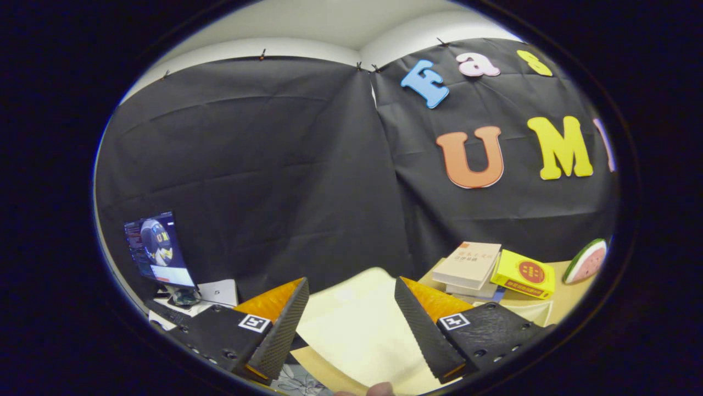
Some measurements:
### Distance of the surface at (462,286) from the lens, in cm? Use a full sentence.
The distance from the camera to the surface at (462,286) is 38.0 centimeters.

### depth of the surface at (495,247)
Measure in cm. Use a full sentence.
From where the picture was taken, the surface at (495,247) is about 48.9 centimeters away.

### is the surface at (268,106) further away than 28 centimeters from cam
Yes.

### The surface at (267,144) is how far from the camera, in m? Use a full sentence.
From the lens, the surface at (267,144) is about 0.660 meters away.

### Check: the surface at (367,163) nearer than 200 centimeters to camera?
Yes.

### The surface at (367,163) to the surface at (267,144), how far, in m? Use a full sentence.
The distance from the surface at (367,163) to the surface at (267,144) is 0.504 meters.

